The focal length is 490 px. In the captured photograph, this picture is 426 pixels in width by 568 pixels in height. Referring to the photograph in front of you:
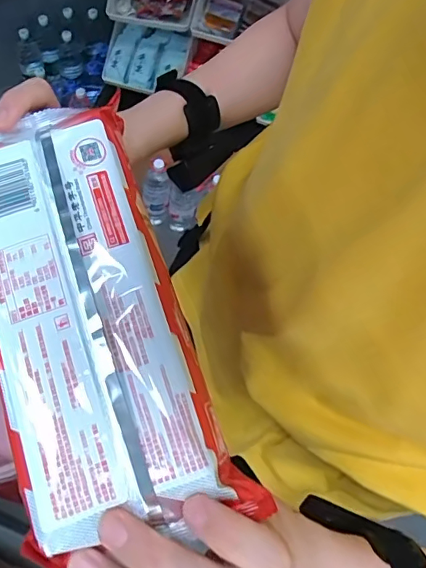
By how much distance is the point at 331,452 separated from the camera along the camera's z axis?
0.406m

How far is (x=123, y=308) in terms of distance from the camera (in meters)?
0.252

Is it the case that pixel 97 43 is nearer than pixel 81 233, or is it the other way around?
pixel 81 233

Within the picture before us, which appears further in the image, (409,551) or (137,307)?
(409,551)

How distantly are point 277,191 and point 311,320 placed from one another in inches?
3.66

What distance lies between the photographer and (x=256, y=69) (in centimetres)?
44.7

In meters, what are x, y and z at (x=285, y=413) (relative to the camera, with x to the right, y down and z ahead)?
(0.053, 0.096, 0.403)

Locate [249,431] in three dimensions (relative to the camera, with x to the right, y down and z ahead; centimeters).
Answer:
(3.1, 13.2, 48.0)

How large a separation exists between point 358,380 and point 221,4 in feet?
3.885

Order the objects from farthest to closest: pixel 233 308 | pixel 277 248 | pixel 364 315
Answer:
pixel 233 308
pixel 277 248
pixel 364 315

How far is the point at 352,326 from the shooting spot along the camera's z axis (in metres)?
0.323

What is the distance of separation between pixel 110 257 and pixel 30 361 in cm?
6.6

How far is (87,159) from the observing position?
0.865ft

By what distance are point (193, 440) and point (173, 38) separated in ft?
4.341

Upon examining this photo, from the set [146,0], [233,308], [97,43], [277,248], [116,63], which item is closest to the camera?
[277,248]

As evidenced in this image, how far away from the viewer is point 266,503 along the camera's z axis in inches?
10.41

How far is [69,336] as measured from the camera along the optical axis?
0.812 ft

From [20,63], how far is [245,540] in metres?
1.885

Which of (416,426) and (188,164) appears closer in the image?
(416,426)

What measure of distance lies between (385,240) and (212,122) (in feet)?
0.779

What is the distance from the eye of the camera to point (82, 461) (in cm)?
24.0

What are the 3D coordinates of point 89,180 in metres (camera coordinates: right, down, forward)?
(-0.070, -0.058, 0.261)

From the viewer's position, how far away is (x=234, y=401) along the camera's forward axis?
0.485m
